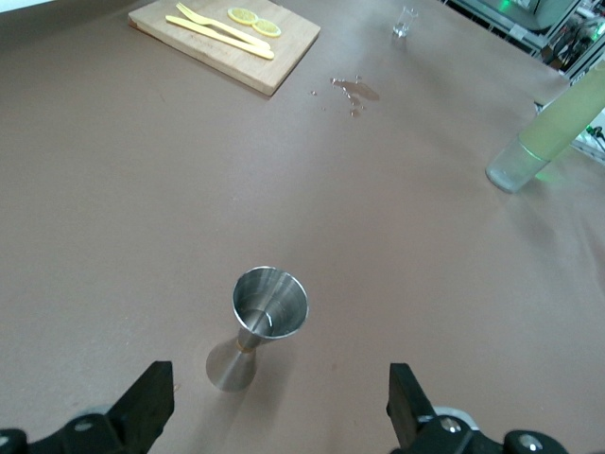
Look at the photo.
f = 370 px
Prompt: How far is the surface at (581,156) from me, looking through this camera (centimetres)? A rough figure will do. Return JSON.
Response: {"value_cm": 96}

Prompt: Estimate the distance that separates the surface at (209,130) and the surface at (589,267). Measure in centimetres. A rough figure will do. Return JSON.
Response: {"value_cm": 65}

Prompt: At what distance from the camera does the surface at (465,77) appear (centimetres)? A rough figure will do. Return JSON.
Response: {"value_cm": 102}

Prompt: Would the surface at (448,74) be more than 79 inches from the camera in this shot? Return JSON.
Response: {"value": false}

